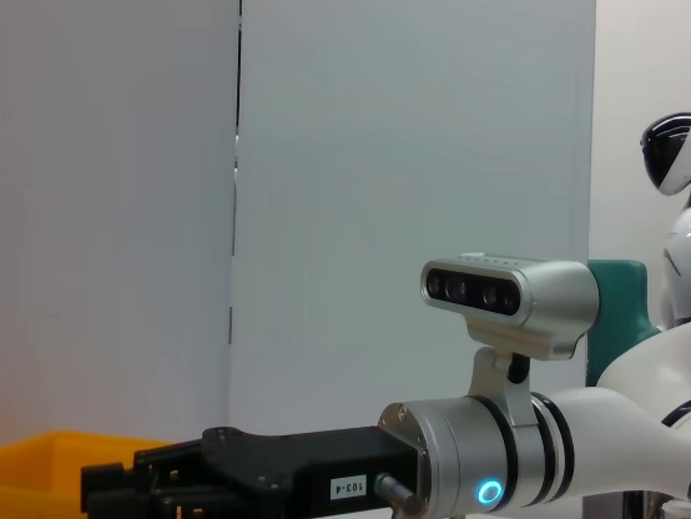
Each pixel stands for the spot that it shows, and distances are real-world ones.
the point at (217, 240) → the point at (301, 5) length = 0.29 m
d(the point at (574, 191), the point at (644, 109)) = 1.83 m
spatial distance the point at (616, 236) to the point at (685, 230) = 0.59 m
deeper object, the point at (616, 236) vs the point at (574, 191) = The point at (616, 236)
